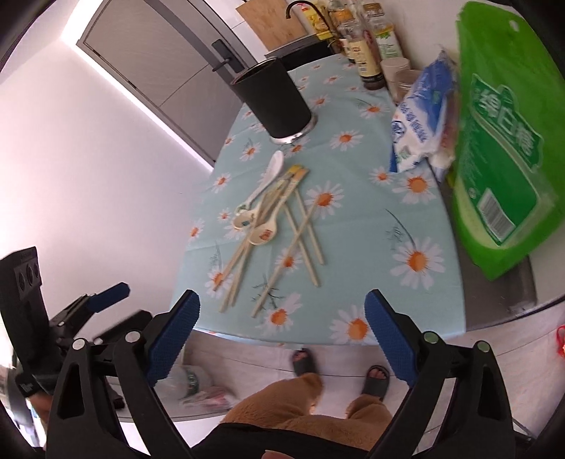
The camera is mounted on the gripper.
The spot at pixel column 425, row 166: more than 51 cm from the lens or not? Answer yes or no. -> no
